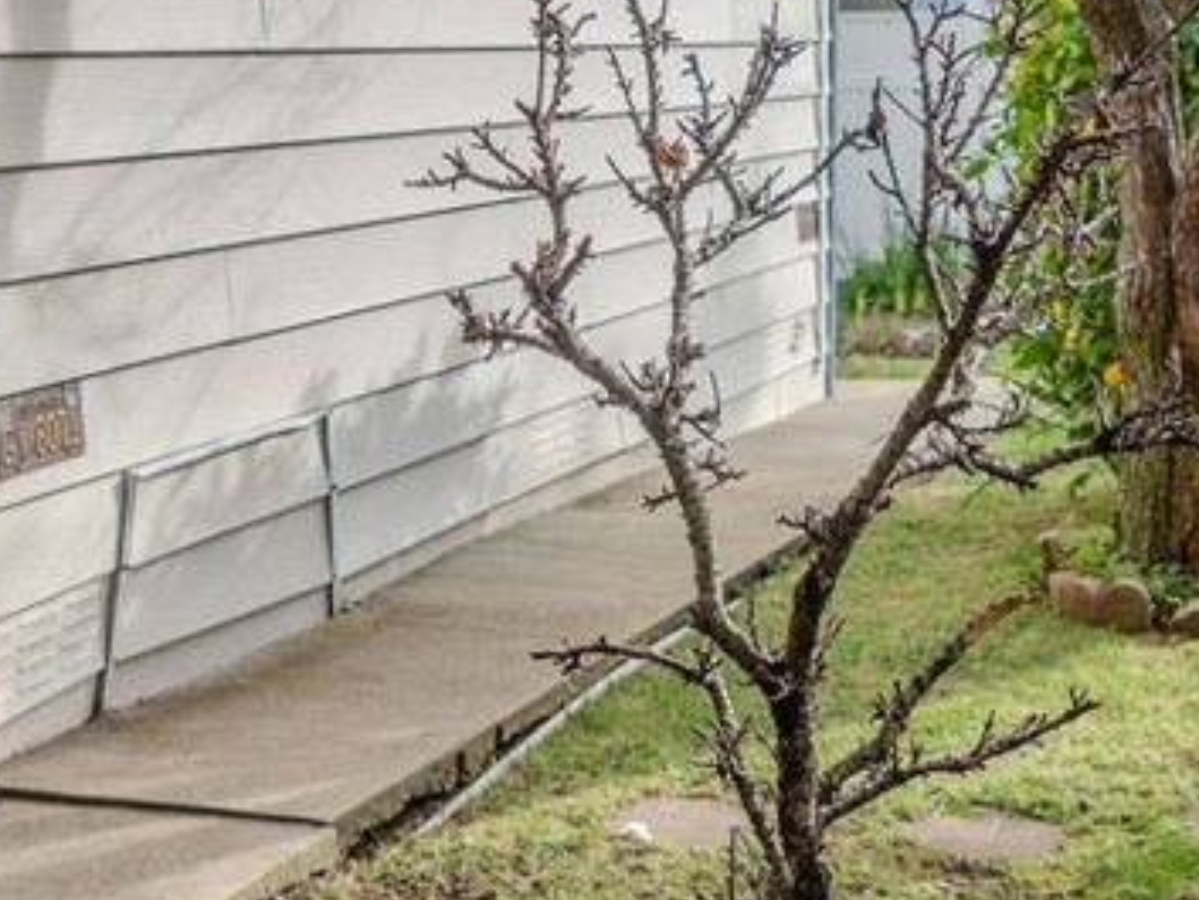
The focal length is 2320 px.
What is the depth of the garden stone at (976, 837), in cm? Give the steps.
Edge pixels: (915, 840), (1062, 840)
Physical size ≈ 25.7 cm
Apparent size = 1062 − 915 = 147 px
Distance from the camera = focal length × physical size ÷ apparent size = 2320 × 25.7 ÷ 147 = 405.6 cm
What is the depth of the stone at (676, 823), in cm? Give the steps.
Edge pixels: (615, 821), (737, 826)
Physical size ≈ 21.7 cm
Apparent size = √((737 − 615)² + (826 − 821)²) = 122 px
Distance from the camera = focal length × physical size ÷ apparent size = 2320 × 21.7 ÷ 122 = 412.7 cm
